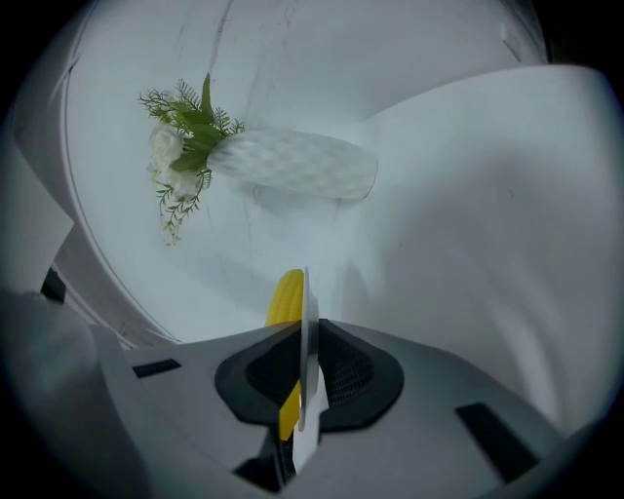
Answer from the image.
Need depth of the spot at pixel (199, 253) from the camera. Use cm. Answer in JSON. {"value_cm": 41.8}
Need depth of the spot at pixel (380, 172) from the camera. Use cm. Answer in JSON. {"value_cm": 14.6}
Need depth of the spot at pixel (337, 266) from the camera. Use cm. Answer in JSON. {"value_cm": 25.8}
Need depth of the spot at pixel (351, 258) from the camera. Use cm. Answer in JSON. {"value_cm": 20.2}
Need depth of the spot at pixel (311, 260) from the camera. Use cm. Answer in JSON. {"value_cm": 42.3}
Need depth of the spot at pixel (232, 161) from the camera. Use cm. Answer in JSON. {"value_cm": 14.0}
